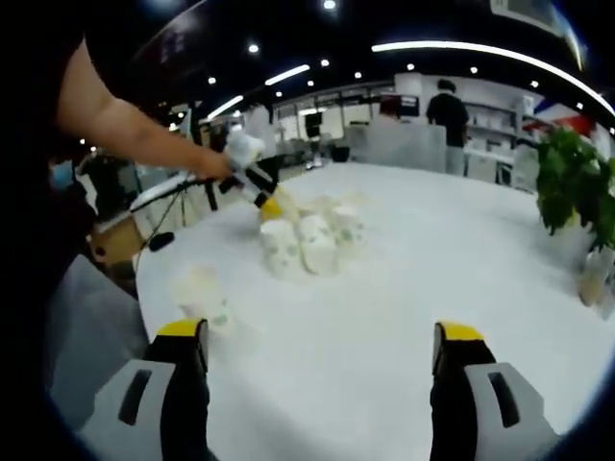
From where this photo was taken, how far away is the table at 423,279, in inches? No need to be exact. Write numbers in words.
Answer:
eleven inches
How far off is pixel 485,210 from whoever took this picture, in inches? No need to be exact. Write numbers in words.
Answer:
eighteen inches
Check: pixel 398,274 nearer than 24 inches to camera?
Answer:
yes
